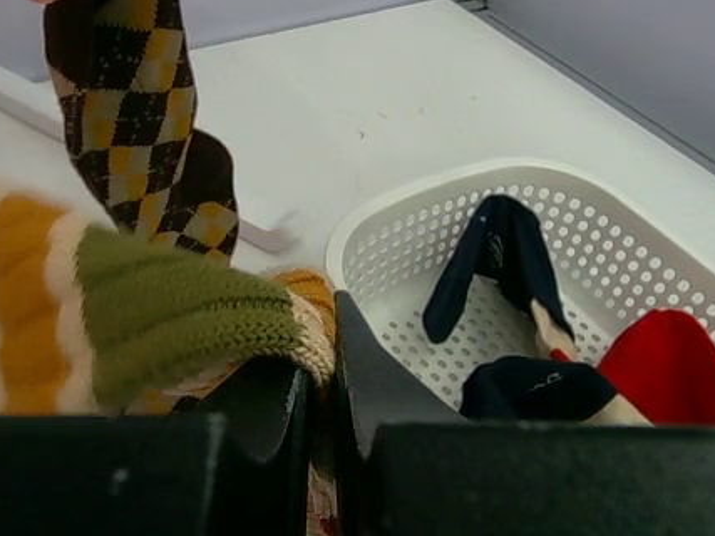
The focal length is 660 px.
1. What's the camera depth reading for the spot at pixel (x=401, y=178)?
58.2 cm
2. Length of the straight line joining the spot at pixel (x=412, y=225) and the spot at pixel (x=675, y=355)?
18.4 cm
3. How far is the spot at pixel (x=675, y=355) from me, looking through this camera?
41.8 cm
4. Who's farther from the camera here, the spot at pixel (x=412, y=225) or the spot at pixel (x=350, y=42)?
The spot at pixel (x=350, y=42)
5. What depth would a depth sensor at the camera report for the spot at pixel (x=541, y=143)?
65.4 cm
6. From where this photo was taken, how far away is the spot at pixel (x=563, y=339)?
44.4 cm
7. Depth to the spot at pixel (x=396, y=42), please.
75.5 cm
